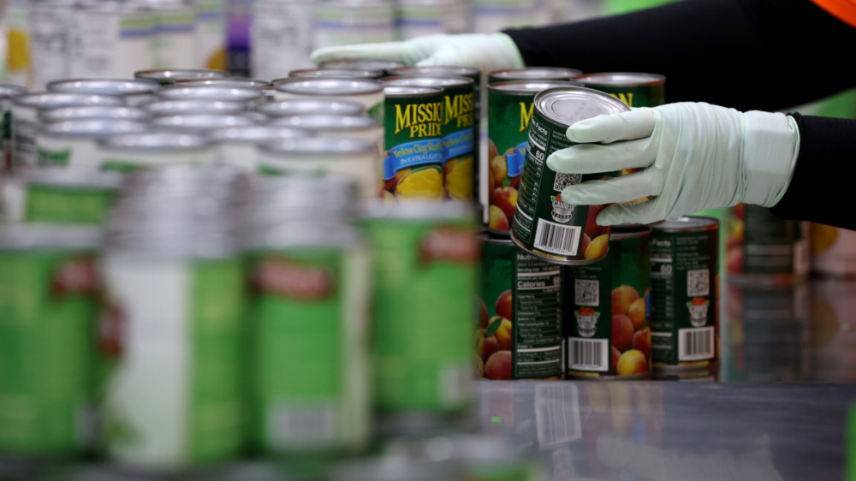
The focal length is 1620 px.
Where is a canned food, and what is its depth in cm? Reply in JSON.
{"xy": [422, 317], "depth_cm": 83.6}
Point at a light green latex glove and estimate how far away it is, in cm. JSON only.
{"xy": [679, 161], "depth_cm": 129.6}
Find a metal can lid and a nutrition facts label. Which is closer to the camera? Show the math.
Metal can lid: pixel (319, 147), depth ≈ 90.1 cm
Nutrition facts label: pixel (536, 317), depth ≈ 129.4 cm
Compare the depths: 90.1 < 129.4
Closer: metal can lid
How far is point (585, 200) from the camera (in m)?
1.158
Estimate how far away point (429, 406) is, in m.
0.848
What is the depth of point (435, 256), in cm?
83.0
